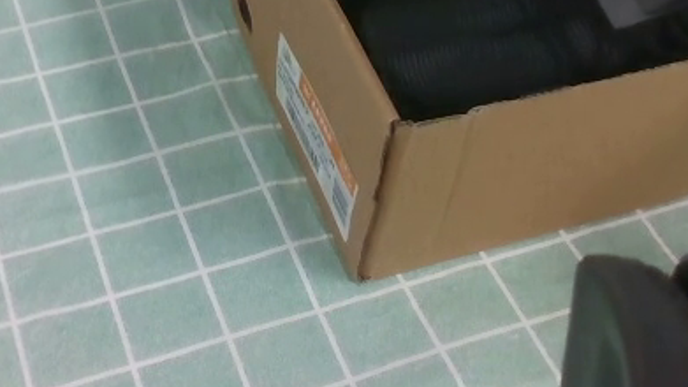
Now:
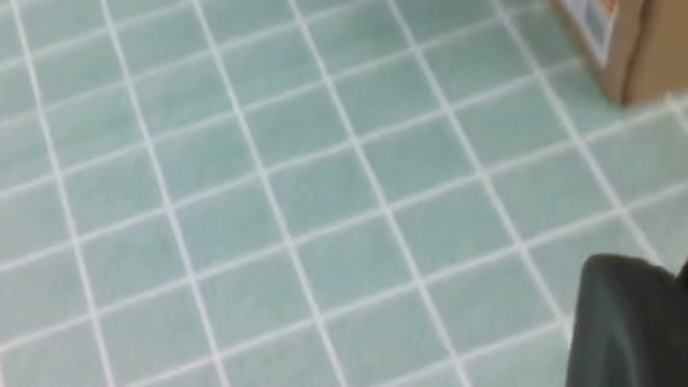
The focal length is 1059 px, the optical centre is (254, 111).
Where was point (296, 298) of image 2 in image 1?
out of view
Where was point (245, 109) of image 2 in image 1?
[5, 257]
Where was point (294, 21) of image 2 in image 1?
[66, 174]
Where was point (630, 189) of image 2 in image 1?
[360, 361]
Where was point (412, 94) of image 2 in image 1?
[172, 254]
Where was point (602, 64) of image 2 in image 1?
[344, 240]
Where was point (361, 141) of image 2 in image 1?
[117, 297]
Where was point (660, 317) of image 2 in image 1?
on the gripper
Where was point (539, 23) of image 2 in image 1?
[295, 197]
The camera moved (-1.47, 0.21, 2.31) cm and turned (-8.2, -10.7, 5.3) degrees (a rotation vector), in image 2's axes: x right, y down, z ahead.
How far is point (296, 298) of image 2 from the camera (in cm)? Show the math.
Same point in image 1: out of view, so can't triangulate
Estimated depth ≈ 46.8 cm
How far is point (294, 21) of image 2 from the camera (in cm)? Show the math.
Same point in image 1: (66, 174)
Lens distortion: small
Corrected for the turn = (66, 174) rotated by (8.2, 10.7, -5.3) degrees = (265, 30)
Parallax in x = 265 - 294 = -29 px
Pixels from centre = 265 - 254 = 11 px
Depth = (focal length * move right - pixels from centre * move ahead) / parallax = (1059 * (-1.47) - 11 * 2.31) / (-29) = (-1556.73 - 25.41) / (-29) = -1582.14 / (-29) = 54.6 cm
